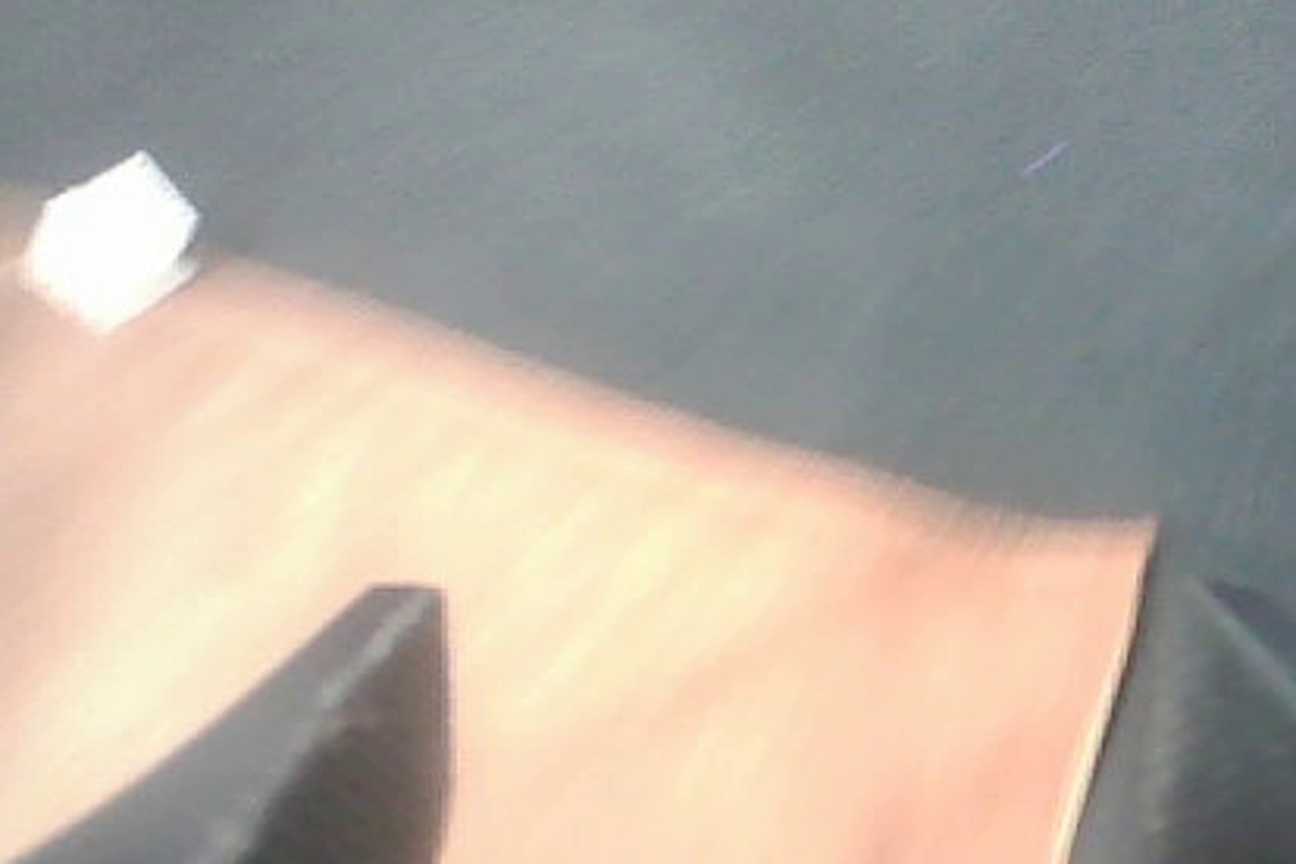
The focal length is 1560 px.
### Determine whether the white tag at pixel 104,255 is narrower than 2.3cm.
No

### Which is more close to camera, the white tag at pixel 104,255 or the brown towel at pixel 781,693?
brown towel

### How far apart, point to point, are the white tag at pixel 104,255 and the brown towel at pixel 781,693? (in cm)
21.5

